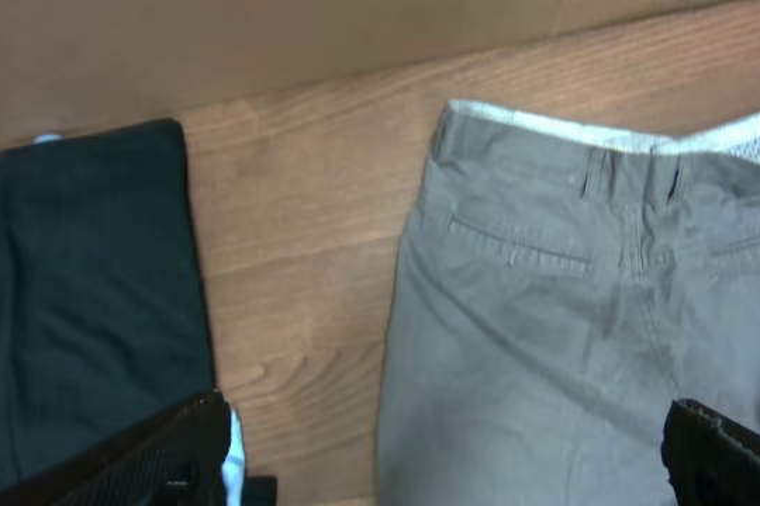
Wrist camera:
* **claw tip to the black garment near (x=104, y=357) distance:** 40.0cm
* **the grey cloth near (x=639, y=271) L-R distance from jaws:** right: 17.0cm
* **end effector approach offset of the grey cloth near (x=639, y=271):** 29.0cm
